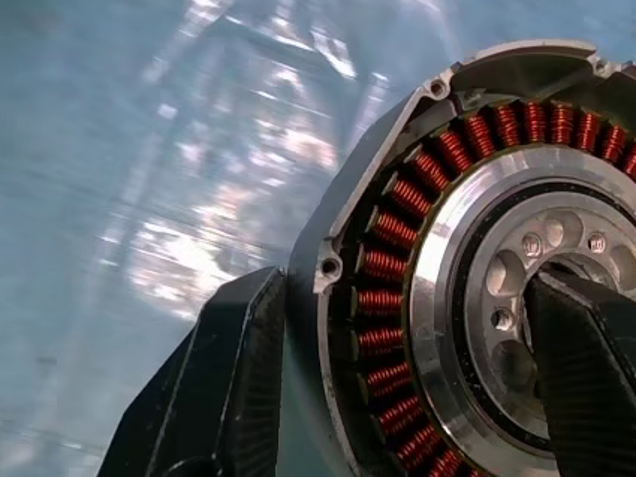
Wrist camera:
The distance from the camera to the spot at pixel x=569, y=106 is 11 cm.
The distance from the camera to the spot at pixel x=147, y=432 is 6 cm.
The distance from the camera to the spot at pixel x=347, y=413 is 10 cm.
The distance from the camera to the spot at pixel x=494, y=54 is 10 cm.
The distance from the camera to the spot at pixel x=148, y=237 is 12 cm.
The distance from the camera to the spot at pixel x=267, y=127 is 13 cm.
